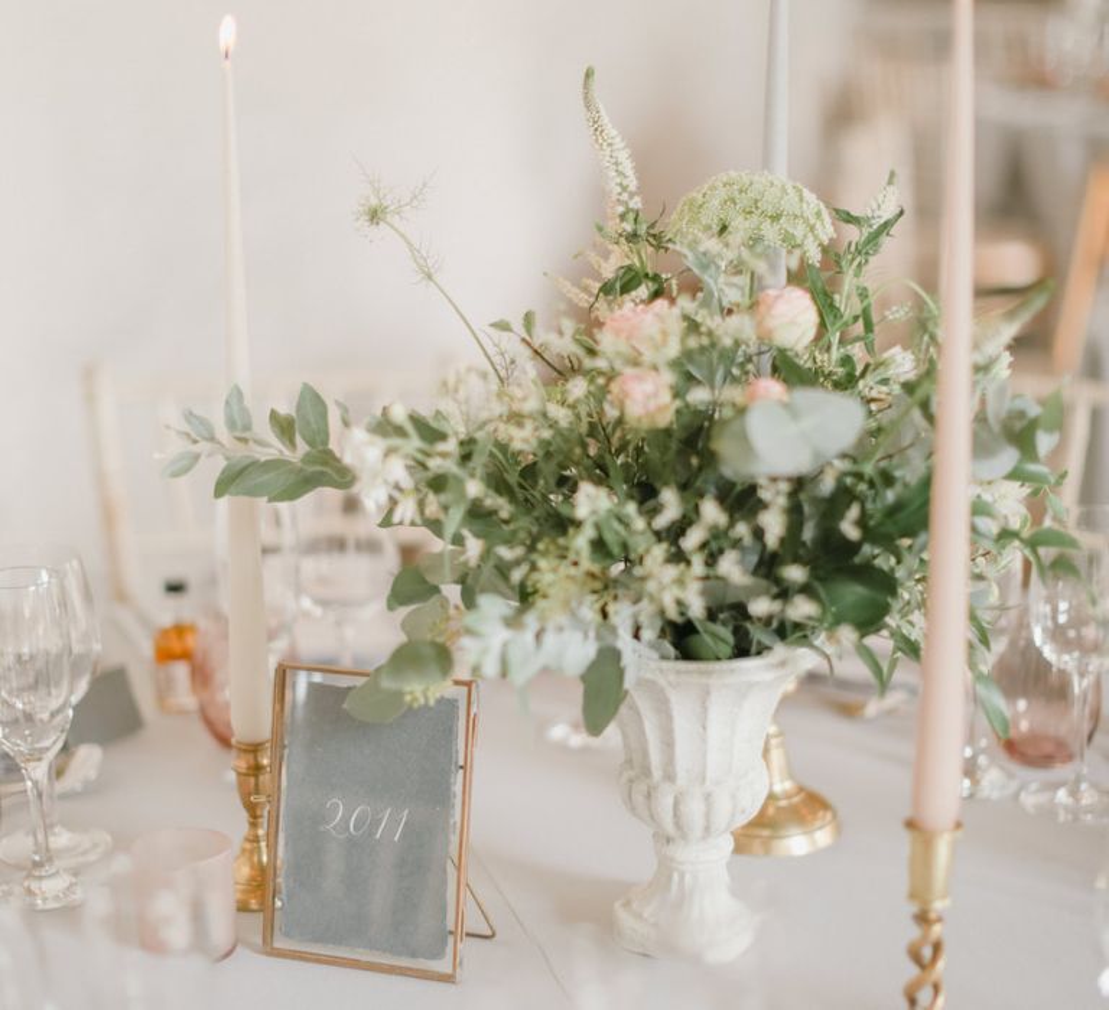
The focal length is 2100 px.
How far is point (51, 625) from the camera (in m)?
0.945
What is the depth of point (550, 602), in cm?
78.1
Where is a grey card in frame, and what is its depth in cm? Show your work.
Pixel: (367, 824)
Opposite edges: (347, 688), (376, 951)
Apparent size = sqrt((376 - 347)^2 + (951 - 688)^2) = 265 px
Real size: about 11.0 cm
Depth = focal length * real size / apparent size = 2100 * 11.0 / 265 = 87.2 cm
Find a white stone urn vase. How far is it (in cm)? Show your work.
Pixel: (695, 797)
Opposite edges: (675, 955), (712, 664)
Apparent size = sqrt((712 - 675)^2 + (955 - 664)^2) = 293 px
Real size: about 12.0 cm
Depth = focal length * real size / apparent size = 2100 * 12.0 / 293 = 86.0 cm
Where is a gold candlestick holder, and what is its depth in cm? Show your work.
Pixel: (929, 912)
Opposite edges: (926, 1009), (932, 831)
Apparent size = sqrt((932 - 926)^2 + (1009 - 831)^2) = 178 px
Real size: about 6.2 cm
Depth = focal length * real size / apparent size = 2100 * 6.2 / 178 = 73.1 cm
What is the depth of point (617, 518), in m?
0.811
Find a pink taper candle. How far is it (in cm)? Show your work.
Pixel: (243, 508)
Opposite edges: (225, 18), (249, 739)
Apparent size = sqrt((249 - 225)^2 + (739 - 18)^2) = 721 px
Real size: about 31.6 cm
Depth = focal length * real size / apparent size = 2100 * 31.6 / 721 = 92.0 cm
